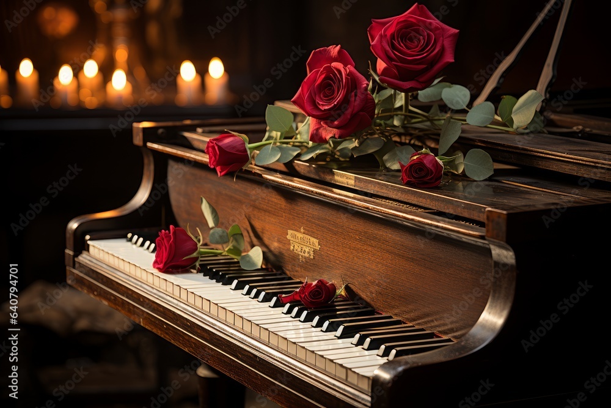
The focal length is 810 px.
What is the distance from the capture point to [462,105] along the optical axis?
221cm

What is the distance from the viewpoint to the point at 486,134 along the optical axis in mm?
2178

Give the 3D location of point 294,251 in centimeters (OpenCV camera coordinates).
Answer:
(-3, 14, 229)

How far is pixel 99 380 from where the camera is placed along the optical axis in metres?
4.31

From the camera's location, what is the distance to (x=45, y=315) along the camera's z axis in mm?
4656

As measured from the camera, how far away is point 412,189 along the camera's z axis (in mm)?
1847

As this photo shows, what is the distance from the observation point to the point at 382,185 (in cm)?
194

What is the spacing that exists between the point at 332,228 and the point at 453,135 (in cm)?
39

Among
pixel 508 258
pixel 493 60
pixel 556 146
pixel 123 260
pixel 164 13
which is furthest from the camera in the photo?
pixel 164 13

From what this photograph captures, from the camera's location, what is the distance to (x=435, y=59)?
1929 millimetres

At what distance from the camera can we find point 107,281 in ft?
8.83

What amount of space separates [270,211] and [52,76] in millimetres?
3924

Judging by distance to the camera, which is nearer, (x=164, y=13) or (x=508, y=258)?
(x=508, y=258)

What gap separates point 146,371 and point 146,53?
2.61 m

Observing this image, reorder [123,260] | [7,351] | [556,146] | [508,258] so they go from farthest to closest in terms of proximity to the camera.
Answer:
[7,351]
[123,260]
[556,146]
[508,258]

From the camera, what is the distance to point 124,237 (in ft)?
9.70

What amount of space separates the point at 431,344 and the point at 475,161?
0.48 meters

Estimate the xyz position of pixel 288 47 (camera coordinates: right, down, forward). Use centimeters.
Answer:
(-12, -109, 562)

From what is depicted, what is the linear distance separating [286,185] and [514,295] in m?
0.78

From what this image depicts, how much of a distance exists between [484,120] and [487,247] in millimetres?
537

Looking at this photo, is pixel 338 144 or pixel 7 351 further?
pixel 7 351

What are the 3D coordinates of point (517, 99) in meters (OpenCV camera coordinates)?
(0.63, -0.31, 2.41)
